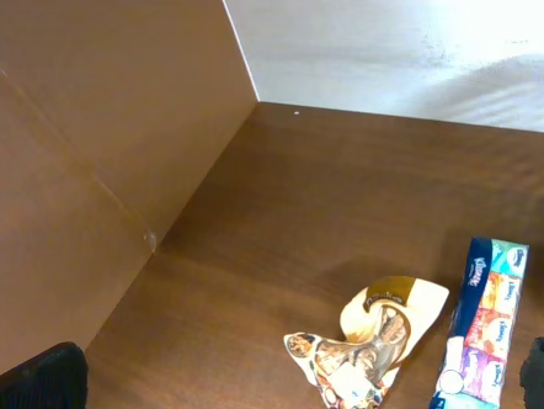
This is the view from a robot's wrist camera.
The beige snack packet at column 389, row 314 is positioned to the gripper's right.
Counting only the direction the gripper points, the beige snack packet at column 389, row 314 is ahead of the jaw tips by 0.343 m.
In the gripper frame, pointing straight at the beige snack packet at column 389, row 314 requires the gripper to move down.
